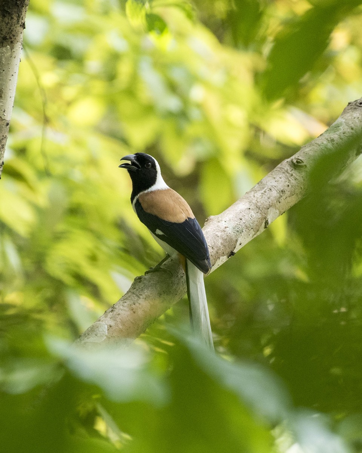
Which one is closer up, the spot at 159,96 or the perched bird?
(a) the perched bird (b) the spot at 159,96
a
By what amount is the spot at 23,95 deeper than the spot at 268,68?
(a) 431 mm (b) 806 mm
b
Say the depth of the spot at 290,50.
(a) 303 mm (b) 191 mm (c) 479 mm
c
how far away is the spot at 159,96 from the perched bird located at 172,231
(a) 324 mm (b) 165 mm (c) 636 mm (d) 1247 mm
a
Give an estimate of the distance between the spot at 23,95 and the spot at 268,68.
(a) 897 mm (b) 1496 mm
a
